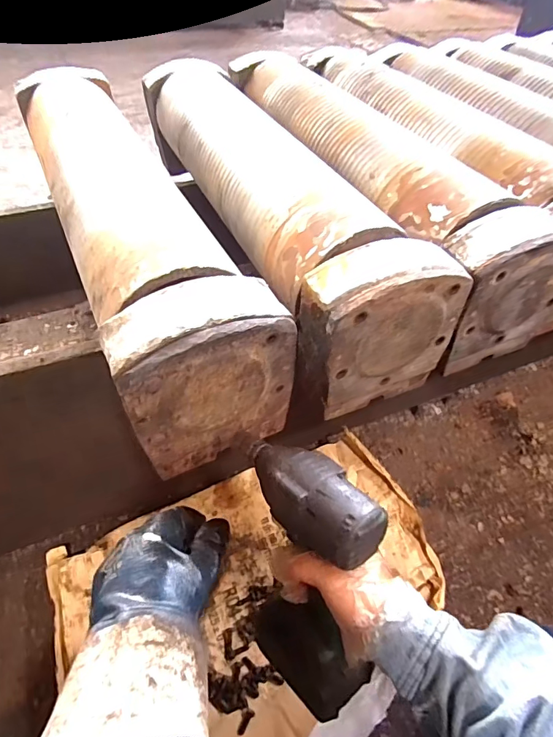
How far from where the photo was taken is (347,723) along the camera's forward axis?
630 millimetres

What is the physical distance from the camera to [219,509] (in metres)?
0.835

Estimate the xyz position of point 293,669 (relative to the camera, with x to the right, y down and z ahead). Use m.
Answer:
(0.017, 0.293, 0.434)

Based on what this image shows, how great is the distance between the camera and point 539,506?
90.7cm

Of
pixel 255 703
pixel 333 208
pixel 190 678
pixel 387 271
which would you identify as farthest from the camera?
pixel 255 703

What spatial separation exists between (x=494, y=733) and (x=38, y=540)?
0.743m

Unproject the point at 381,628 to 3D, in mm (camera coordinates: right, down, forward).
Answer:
(78, 194, 334)

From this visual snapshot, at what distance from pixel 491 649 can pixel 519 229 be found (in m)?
0.406

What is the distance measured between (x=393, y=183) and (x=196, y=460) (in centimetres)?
42.5

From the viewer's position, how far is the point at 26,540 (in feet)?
2.499

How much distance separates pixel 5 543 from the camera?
0.742 m

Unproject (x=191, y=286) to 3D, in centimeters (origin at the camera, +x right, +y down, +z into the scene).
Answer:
(-7.4, -7.1, 38.6)

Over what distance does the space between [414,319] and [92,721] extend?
1.301 ft

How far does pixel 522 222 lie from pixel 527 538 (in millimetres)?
648

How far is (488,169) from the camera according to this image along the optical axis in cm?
61.6

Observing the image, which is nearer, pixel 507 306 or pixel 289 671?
pixel 289 671

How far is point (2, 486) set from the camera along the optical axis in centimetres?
66.2

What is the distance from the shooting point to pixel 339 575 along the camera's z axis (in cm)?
35.3

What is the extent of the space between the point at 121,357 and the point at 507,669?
14.18 inches

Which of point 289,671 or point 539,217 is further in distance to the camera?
point 539,217

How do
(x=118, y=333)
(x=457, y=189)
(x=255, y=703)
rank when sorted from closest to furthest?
(x=118, y=333) < (x=457, y=189) < (x=255, y=703)

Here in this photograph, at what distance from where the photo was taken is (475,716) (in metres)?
0.299

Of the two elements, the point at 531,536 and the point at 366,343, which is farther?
the point at 531,536
